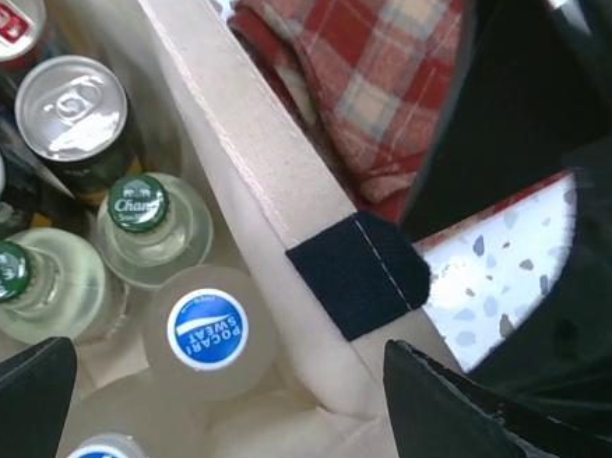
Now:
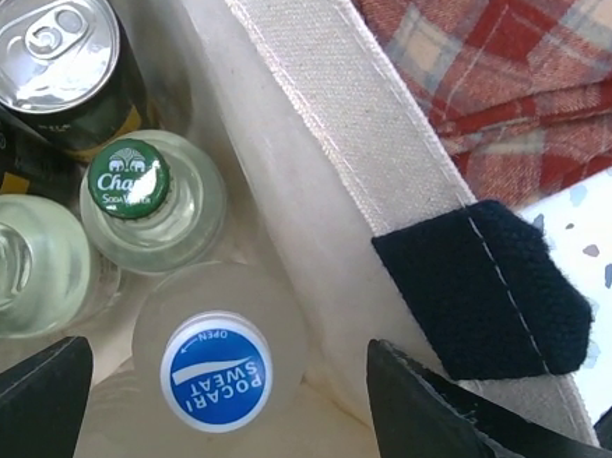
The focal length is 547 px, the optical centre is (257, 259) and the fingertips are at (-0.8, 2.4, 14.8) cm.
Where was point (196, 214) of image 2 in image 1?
[188, 234]
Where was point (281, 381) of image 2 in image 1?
[255, 337]
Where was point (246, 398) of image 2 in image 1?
[229, 343]
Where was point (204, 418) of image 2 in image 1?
[200, 358]
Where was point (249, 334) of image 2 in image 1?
[229, 298]
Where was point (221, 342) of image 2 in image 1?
[210, 304]
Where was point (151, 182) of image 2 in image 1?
[155, 204]
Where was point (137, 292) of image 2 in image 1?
[139, 317]
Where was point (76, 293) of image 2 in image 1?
[91, 306]
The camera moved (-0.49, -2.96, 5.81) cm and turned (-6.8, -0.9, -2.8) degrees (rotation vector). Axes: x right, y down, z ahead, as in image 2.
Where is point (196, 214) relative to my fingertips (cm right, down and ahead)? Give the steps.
Match in image 1: (188, 234)
Lens distortion: small
With the camera's turn undone = (188, 234) rotated by (6.8, 0.9, 2.8) degrees = (199, 165)
Disparity in y = 165 − 214 = -49 px
Pixels from centre = 165 − 259 = -94 px
Depth = (focal length × move down − pixels from centre × move ahead) / disparity = (547 × (-2.96) − (-94) × 5.81) / (-49) = (-1619.12 − (-546.14)) / (-49) = -1072.98 / (-49) = 21.9 cm
Right of the camera = (x − centre x) × depth / focal length = (196 − 257) × 21.9 / 547 = -2.4 cm
Down from the camera = (y − centre y) × depth / focal length = (214 − 259) × 21.9 / 547 = -1.8 cm
Offset = (right, down, depth) − fingertips = (-2.4, -1.8, 21.9) − (-0.8, 2.4, 14.8) = (-1.6, -4.2, 7.1) cm
Would closing now pinch that exact spot? no
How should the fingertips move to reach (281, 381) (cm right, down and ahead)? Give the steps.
Match in image 1: (255, 337)
Lens distortion: small
With the camera's turn undone = (255, 337) rotated by (6.8, 0.9, 2.8) degrees = (261, 272)
Disparity in y = 272 − 381 = -109 px
Pixels from centre = 272 − 259 = 13 px
Depth = (focal length × move down − pixels from centre × move ahead) / disparity = (547 × (-2.96) − 13 × 5.81) / (-109) = (-1619.12 − 75.53) / (-109) = -1694.65 / (-109) = 15.5 cm
Right of the camera = (x − centre x) × depth / focal length = (281 − 257) × 15.5 / 547 = 0.7 cm
Down from the camera = (y − centre y) × depth / focal length = (381 − 259) × 15.5 / 547 = 3.5 cm
Offset = (right, down, depth) − fingertips = (0.7, 3.5, 15.5) − (-0.8, 2.4, 14.8) = (1.5, 1.1, 0.7) cm
Would closing now pinch that exact spot? maybe
